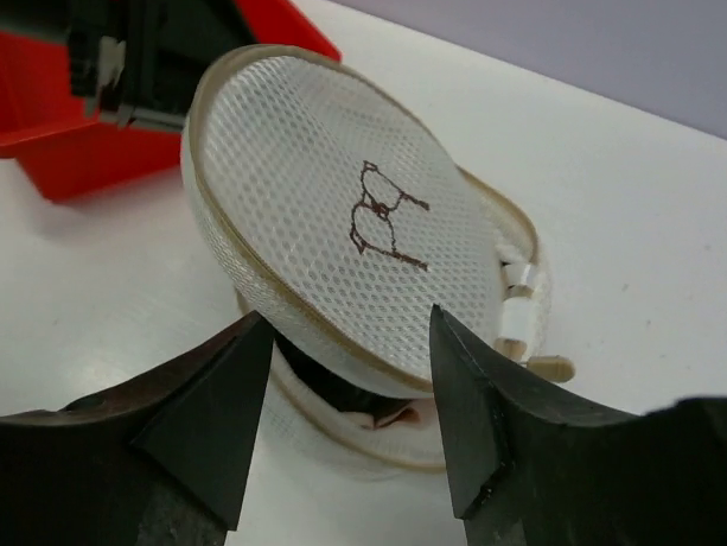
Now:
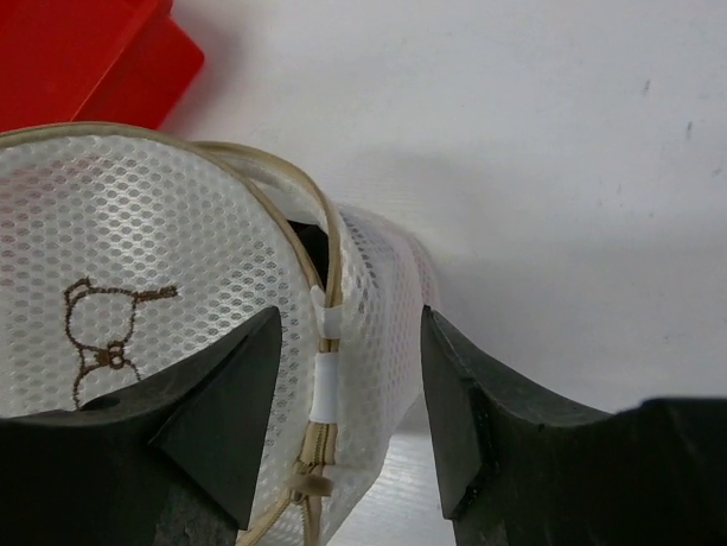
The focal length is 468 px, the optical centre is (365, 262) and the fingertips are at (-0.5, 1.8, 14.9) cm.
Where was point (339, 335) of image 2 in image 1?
[533, 288]
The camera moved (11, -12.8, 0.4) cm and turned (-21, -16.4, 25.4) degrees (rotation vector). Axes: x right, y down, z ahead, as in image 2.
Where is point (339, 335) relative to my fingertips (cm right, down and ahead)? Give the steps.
Match in image 1: (533, 288)
Lens distortion: small
With the camera's turn undone = (533, 288) rotated by (21, 16.4, -25.4) degrees = (677, -27)
Disparity in y = -27 - 335 = -362 px
Pixels from centre = -27 - 262 = -289 px
Depth = (focal length * move down - pixels from centre * move ahead) / disparity = (468 * (-12.8) - (-289) * 0.4) / (-362) = (-5990.4 - (-115.6)) / (-362) = -5874.8 / (-362) = 16.2 cm
Right of the camera = (x - centre x) * depth / focal length = (339 - 365) * 16.2 / 468 = -0.9 cm
Down from the camera = (y - centre y) * depth / focal length = (335 - 262) * 16.2 / 468 = 2.5 cm
Offset = (right, down, depth) - fingertips = (-0.9, 2.5, 16.2) - (-0.5, 1.8, 14.9) = (-0.4, 0.7, 1.3) cm
Is that point where the fingertips would close? maybe
